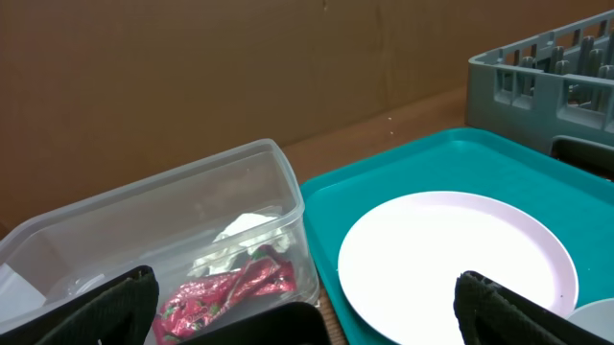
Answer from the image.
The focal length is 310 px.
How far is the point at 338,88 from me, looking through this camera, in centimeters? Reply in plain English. 60.7 cm or so.
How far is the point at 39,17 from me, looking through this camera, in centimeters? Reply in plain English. 45.0 cm or so.
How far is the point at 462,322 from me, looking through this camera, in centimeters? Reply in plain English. 9.2 cm or so.
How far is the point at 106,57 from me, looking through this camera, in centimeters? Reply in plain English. 49.1 cm or so.
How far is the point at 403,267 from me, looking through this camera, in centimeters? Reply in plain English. 29.0 cm or so.
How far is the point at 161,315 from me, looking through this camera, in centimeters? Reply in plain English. 28.5 cm or so.
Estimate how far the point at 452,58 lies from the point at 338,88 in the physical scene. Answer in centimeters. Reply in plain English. ~25.5 cm
